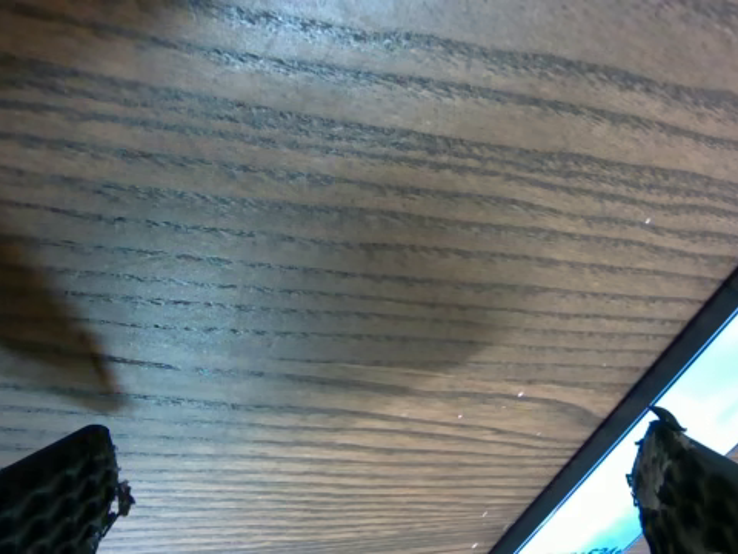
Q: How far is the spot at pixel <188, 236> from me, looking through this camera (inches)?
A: It's about 3.4 inches away.
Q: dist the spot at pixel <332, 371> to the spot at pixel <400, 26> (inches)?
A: 2.9 inches
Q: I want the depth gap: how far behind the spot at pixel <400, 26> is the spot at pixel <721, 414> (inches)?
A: Estimated 4.0 inches.
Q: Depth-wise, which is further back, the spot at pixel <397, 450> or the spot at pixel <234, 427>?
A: My answer is the spot at pixel <397, 450>.
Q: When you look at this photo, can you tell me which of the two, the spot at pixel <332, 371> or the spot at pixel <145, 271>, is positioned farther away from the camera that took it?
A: The spot at pixel <332, 371>, I'd say.
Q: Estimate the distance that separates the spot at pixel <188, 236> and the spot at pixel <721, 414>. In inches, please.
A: 7.6 inches
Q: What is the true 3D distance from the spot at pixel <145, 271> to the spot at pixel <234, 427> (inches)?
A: About 1.8 inches, straight-line.
